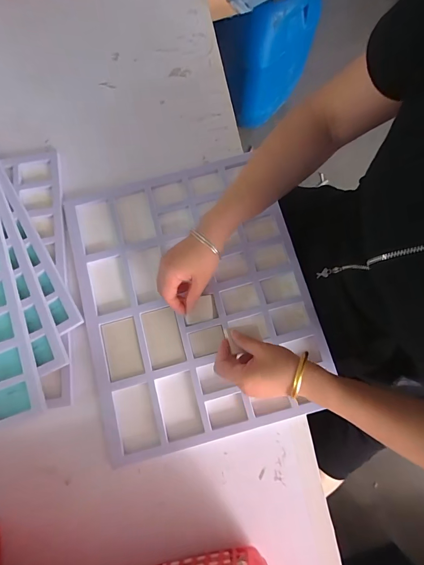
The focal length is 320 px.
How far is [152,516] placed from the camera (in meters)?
0.444

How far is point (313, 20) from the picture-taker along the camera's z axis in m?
1.036

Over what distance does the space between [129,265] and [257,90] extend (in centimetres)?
94.5

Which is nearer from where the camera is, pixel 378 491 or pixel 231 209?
pixel 231 209

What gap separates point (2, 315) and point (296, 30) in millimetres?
1145

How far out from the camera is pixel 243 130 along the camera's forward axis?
1356 millimetres

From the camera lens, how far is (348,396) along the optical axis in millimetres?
378

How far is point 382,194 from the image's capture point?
19.02 inches

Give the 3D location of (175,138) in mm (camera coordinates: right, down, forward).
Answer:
(-66, -258, 571)

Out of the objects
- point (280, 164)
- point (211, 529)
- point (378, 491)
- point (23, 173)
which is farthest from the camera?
point (378, 491)

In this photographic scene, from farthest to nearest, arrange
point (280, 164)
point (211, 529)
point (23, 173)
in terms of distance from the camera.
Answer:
point (23, 173) → point (211, 529) → point (280, 164)

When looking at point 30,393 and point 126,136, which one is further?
point 126,136

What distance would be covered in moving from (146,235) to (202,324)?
17.6cm

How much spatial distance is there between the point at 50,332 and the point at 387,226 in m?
0.535

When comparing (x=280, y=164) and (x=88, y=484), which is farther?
(x=88, y=484)

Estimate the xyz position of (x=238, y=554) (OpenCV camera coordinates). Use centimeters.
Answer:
(3.4, 35.7, 41.9)

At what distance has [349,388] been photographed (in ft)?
1.261

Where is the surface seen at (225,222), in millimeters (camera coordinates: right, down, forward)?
(17, -78, 416)

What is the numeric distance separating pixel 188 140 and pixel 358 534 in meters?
1.288

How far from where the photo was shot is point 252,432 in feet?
1.521

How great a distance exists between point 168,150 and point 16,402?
1.508ft

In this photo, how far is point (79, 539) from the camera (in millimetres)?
439

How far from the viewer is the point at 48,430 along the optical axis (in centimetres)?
46.5
